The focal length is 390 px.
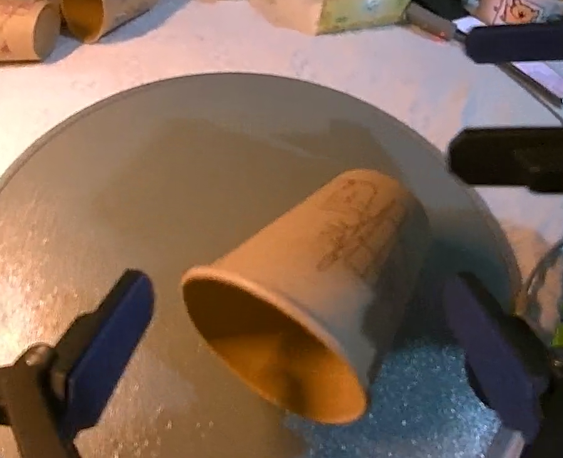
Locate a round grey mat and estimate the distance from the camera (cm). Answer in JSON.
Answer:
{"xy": [99, 244], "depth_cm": 17.7}

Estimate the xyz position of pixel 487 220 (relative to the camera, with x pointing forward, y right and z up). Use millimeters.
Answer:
(216, 128, 2)

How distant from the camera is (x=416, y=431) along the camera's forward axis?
0.466ft

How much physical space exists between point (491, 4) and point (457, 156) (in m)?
0.425

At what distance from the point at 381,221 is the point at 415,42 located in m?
0.303

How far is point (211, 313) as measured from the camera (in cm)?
13.4

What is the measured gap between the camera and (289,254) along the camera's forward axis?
0.348 ft

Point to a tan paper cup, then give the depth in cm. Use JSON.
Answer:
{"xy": [319, 287], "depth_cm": 9.9}

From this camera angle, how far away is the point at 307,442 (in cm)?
13.7

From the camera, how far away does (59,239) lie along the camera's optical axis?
174mm

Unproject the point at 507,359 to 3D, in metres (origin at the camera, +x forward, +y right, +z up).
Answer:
(0.075, 0.052, -0.033)

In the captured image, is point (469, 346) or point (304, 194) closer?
point (469, 346)

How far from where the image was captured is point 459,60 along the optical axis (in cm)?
33.4

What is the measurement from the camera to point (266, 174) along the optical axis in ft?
0.706

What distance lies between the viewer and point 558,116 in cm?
30.4

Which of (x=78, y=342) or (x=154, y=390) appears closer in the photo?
(x=78, y=342)

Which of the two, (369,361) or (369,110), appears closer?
(369,361)

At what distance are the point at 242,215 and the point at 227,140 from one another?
5.7 centimetres

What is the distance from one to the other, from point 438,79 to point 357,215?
249 mm
